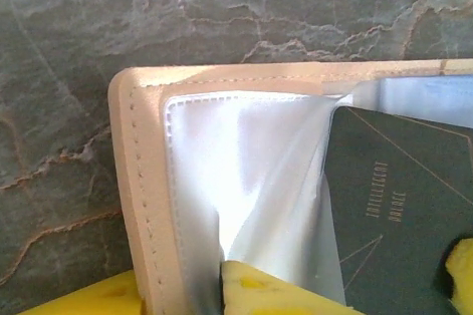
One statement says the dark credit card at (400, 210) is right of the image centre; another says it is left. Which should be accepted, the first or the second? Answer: The first
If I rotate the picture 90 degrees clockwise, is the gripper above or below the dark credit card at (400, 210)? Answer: Above
